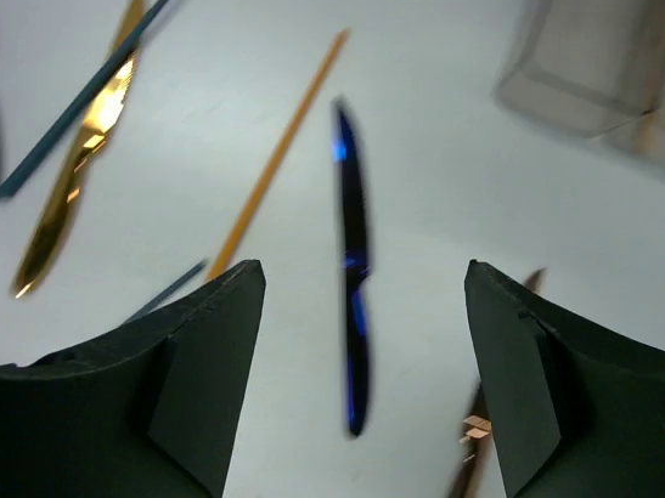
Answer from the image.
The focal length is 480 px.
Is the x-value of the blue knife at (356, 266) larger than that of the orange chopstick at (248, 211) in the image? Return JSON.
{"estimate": "yes"}
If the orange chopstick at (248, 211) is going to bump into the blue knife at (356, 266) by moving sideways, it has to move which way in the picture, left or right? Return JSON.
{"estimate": "right"}
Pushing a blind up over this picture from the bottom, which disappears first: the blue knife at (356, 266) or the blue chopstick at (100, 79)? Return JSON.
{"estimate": "the blue knife"}
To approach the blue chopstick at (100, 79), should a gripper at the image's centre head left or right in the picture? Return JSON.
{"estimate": "left"}
